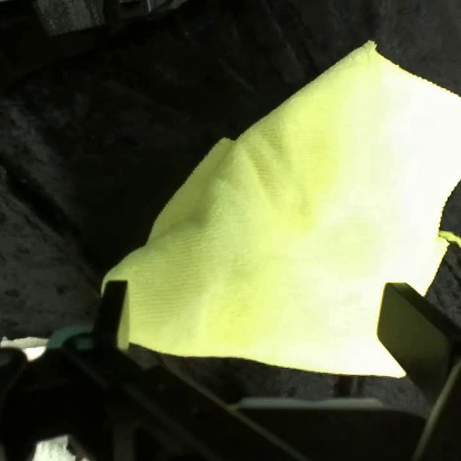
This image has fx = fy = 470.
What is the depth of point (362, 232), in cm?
24.7
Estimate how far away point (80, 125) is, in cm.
24.0
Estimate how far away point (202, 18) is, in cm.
23.8
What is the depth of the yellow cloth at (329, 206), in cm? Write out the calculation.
Actual size ≈ 17.0 cm
Endpoints: (235, 357), (412, 75)
Size in pixels = √((412 − 235)² + (357 − 75)²) = 333 px
Depth = focal length × actual size / size in pixels = 470 × 17.0 / 333 = 24.0 cm
